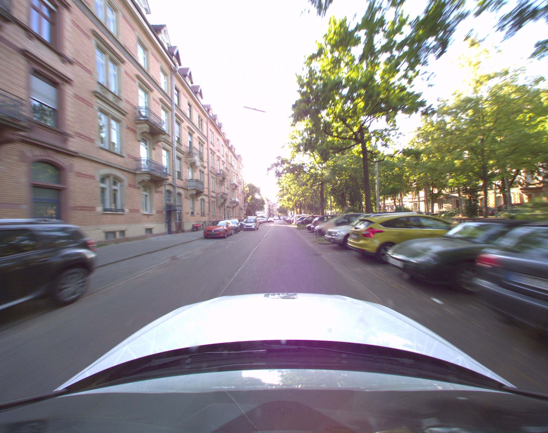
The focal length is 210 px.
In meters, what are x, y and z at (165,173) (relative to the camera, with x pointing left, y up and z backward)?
(9.06, 3.35, -16.49)

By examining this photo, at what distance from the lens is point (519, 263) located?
2.13 metres

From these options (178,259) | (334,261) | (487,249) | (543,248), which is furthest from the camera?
(178,259)

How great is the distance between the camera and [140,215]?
14648 millimetres

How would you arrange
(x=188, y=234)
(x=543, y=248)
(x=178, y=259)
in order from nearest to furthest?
(x=543, y=248) < (x=178, y=259) < (x=188, y=234)

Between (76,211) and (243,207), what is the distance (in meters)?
46.5

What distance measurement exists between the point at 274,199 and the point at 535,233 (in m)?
58.6

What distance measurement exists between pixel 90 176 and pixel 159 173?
16.6 feet

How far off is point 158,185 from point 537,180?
53283mm

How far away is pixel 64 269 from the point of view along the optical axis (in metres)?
3.94

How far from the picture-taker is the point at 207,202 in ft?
93.1

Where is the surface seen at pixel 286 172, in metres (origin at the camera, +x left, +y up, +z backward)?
(-0.99, 4.95, -24.13)

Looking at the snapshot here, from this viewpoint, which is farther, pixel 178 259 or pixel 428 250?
pixel 178 259

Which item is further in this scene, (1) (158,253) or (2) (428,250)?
(1) (158,253)

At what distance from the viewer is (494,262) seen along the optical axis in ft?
7.87

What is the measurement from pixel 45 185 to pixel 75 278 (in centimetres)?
780

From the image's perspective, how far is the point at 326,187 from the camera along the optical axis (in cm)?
3066

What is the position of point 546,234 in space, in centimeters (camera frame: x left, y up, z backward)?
(-290, -21, -222)

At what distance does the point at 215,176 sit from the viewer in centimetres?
3238

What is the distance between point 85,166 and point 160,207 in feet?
22.4

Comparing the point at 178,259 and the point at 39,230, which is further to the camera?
the point at 178,259

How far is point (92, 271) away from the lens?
4530 mm

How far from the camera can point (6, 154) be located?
295 inches
